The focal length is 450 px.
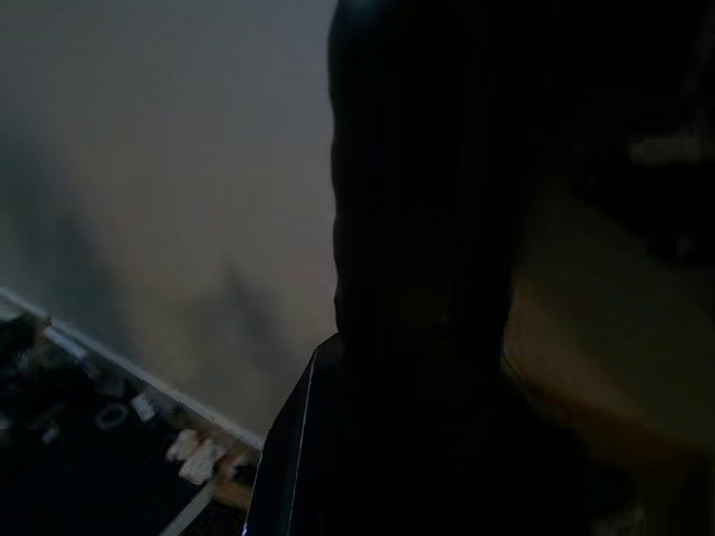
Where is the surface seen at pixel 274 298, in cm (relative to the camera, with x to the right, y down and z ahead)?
(-8.3, 4.1, 47.8)

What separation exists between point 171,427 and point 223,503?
20.4cm

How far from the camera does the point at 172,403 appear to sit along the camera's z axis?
86.2 cm

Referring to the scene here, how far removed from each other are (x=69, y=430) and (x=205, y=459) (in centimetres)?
31.9

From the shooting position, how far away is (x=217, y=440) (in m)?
0.825

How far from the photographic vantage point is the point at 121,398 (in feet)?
3.153

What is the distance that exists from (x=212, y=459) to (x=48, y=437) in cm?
36.4

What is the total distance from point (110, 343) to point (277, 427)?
3.106 ft

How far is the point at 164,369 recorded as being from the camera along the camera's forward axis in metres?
0.807

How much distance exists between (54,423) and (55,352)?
173 millimetres

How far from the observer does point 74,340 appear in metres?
1.001

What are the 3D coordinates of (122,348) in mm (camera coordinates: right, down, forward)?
(-446, 172, 871)

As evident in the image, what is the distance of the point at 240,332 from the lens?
0.563m

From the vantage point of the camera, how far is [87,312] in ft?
2.836

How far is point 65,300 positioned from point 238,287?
1.962 ft

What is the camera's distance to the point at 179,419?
86.5 cm

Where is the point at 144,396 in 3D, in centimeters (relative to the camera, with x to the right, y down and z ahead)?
(-42.5, 28.0, 91.9)

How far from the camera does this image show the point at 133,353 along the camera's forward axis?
2.793ft
